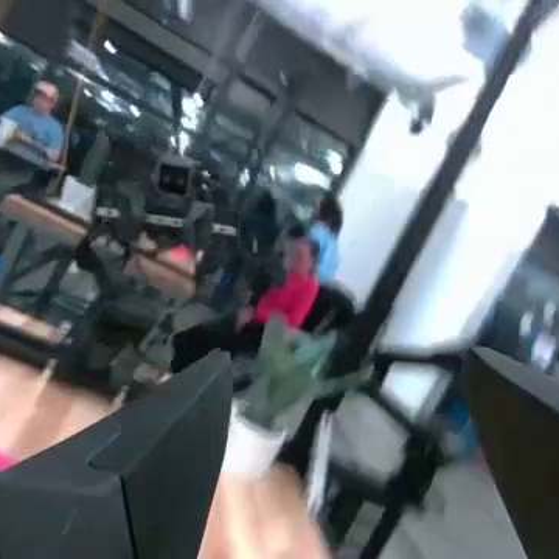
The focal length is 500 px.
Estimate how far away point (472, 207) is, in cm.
405.4
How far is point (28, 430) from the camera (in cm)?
58.4
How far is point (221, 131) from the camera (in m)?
4.106
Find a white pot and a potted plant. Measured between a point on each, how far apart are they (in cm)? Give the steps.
White pot: pixel (255, 443), depth ≈ 73.3 cm
Potted plant: pixel (289, 382), depth ≈ 75.0 cm
Difference in the image plane ≈ 9.9 cm
Depth difference = 75.0 - 73.3 = 1.7 cm
Straight-line distance = √(difference in the image plane² + depth difference²) = √(9.9² + 1.7²) = 10.0 cm
